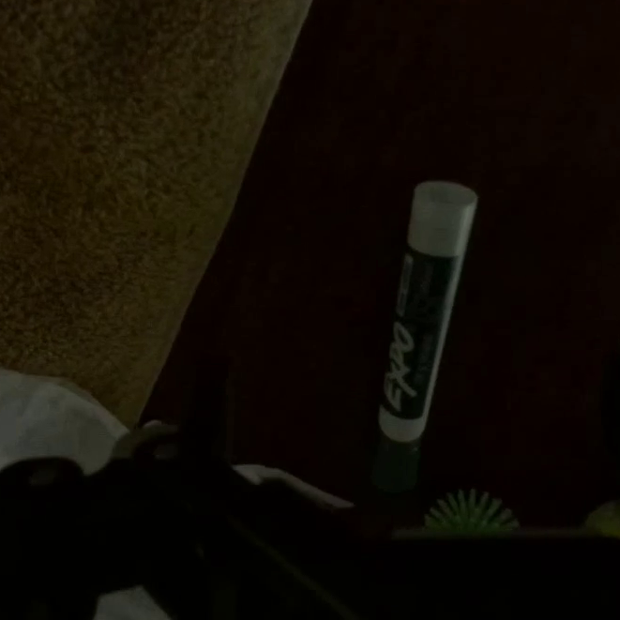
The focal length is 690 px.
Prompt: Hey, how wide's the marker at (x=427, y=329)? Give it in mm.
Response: 17 mm or so.

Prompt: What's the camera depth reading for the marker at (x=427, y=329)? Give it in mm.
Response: 215 mm.

